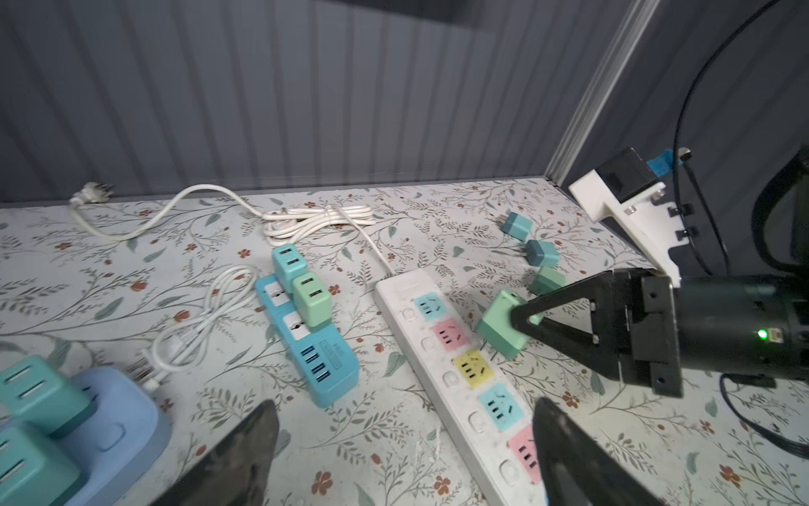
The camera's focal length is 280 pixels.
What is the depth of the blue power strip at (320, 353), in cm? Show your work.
Physical size ≈ 12.7 cm
Opposite edges: (285, 291), (343, 394)
Size in the image = √((343 - 285)² + (394 - 291)²) = 118 px
Distance = focal length · physical size / size in the image = 280 · 12.7 / 118 = 30.1 cm
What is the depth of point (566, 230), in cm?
59.6
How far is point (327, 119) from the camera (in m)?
0.520
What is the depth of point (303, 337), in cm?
29.8
